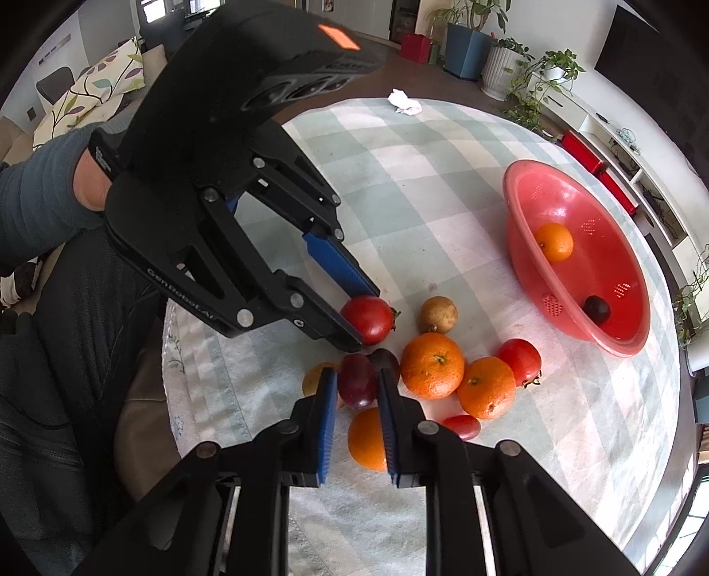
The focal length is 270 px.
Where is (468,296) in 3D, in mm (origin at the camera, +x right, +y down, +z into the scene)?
(85, -9, 192)

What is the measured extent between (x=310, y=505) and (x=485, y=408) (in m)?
0.115

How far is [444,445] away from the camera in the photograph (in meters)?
0.069

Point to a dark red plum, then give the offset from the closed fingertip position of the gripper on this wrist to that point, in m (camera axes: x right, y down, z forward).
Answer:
(357, 386), offset (0.000, -0.001, -0.010)

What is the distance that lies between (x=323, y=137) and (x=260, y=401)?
0.889 ft

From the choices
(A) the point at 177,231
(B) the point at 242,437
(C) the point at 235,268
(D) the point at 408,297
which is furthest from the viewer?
(D) the point at 408,297

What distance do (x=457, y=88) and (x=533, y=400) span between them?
2.296 metres

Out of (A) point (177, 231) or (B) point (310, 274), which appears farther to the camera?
(B) point (310, 274)

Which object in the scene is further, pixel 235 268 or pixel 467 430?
pixel 467 430

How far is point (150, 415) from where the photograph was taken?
257 mm

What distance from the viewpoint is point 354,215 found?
0.701ft

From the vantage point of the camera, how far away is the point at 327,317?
0.134 m

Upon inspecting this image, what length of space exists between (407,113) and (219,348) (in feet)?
1.158

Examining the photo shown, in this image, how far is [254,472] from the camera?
0.058 m

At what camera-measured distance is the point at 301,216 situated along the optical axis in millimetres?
151

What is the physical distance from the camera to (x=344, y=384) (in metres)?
0.121

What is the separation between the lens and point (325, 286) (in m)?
0.186

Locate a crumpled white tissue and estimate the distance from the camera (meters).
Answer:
(404, 102), 0.281 meters

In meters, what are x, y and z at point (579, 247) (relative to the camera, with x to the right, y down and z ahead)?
(0.246, -0.066, 0.218)
